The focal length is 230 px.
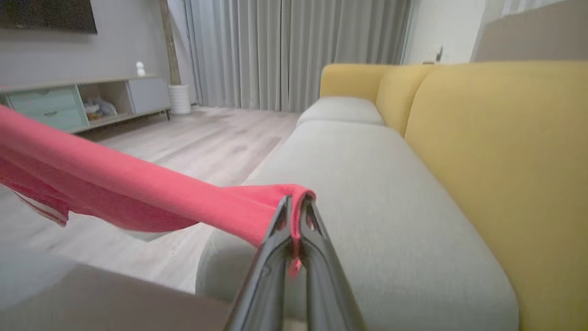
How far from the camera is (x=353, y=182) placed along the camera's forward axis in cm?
58.5

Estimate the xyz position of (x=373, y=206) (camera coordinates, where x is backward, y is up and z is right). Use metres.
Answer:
(-0.492, -0.047, 0.171)

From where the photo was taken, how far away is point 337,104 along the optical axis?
1814mm

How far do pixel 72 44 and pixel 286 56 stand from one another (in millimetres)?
2235

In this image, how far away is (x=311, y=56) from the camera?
2.99 metres

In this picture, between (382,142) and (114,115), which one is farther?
(114,115)

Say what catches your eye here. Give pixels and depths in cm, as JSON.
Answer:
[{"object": "grey sofa seat", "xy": [367, 183], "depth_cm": 58.4}]

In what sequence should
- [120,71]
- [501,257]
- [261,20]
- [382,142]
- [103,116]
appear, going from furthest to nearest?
[261,20] > [120,71] > [103,116] > [382,142] > [501,257]

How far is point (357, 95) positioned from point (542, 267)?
7.580 feet

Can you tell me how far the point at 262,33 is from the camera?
2.98 metres

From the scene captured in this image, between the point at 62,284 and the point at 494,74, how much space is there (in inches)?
39.39

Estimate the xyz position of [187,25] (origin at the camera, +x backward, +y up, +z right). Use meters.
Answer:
(-3.103, 2.232, -1.499)

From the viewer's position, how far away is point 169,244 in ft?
2.89

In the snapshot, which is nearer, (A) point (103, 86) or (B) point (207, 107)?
(A) point (103, 86)

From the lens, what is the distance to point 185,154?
1727mm

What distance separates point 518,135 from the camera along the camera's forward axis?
0.43 meters

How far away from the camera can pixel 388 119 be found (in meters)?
1.53

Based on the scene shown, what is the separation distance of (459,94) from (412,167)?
27.7 centimetres
